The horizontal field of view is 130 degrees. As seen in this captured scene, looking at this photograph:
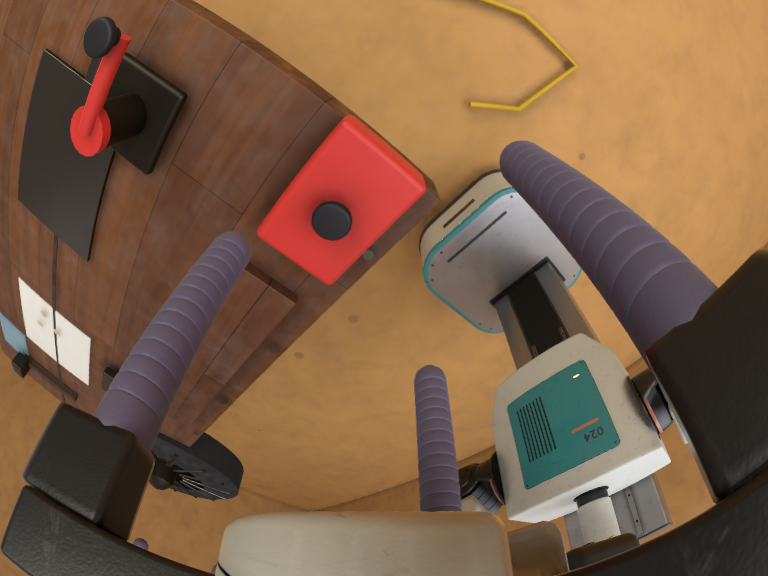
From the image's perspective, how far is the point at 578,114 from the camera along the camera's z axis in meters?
0.986

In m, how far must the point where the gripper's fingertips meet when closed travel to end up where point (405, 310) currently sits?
1.407

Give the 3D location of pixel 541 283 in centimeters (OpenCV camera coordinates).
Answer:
(51.3, -1.5, 102.2)

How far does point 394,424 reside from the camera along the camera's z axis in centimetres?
213.4

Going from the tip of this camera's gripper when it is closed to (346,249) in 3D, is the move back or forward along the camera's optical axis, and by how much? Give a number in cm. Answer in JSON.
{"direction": "forward", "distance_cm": 25.8}

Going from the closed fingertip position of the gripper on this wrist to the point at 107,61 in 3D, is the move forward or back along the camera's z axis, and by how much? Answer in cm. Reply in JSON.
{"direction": "forward", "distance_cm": 5.3}

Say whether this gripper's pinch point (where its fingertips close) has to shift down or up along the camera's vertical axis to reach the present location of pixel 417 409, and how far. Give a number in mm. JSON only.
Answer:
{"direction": "down", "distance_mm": 65}

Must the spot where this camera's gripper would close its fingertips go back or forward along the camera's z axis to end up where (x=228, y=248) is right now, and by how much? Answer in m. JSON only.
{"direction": "back", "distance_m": 0.026}

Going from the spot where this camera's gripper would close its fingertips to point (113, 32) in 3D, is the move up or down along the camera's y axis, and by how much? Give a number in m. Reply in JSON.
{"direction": "up", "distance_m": 0.210}

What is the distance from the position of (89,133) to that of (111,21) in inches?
5.25

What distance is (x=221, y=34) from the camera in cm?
28.6

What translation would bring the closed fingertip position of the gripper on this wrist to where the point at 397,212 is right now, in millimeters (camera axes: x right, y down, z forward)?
(12, -76, 229)

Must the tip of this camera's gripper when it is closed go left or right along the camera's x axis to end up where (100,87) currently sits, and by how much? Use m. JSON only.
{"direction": "left", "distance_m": 0.285}

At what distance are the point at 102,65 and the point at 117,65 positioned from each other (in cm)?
1.6

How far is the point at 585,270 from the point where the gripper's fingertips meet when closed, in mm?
90

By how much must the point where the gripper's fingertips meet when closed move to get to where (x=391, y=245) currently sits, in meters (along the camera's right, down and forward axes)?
(0.007, -0.050, 0.316)

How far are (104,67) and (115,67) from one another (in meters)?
0.012

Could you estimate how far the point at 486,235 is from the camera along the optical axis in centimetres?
101.9

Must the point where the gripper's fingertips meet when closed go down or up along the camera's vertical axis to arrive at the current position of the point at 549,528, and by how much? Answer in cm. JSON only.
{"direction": "down", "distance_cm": 5.0}

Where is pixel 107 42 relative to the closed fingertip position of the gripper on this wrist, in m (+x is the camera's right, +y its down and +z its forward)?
(-0.239, -0.201, 0.023)
